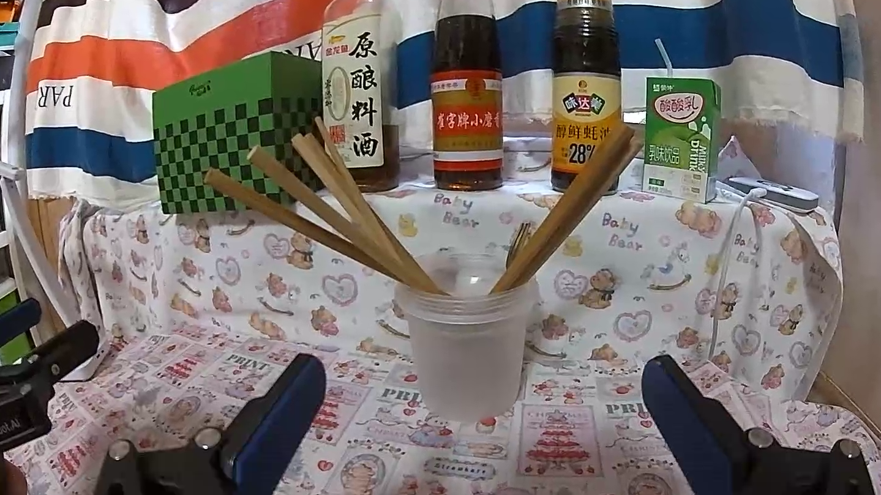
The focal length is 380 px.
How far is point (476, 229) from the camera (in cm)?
29.2
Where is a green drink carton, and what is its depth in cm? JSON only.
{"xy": [682, 107], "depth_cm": 27.1}
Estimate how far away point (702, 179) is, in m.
0.273
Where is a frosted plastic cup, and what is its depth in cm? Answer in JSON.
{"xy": [468, 336], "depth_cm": 22.0}
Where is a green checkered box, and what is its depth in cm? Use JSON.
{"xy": [210, 118], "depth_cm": 25.0}
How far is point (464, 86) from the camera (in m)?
0.284
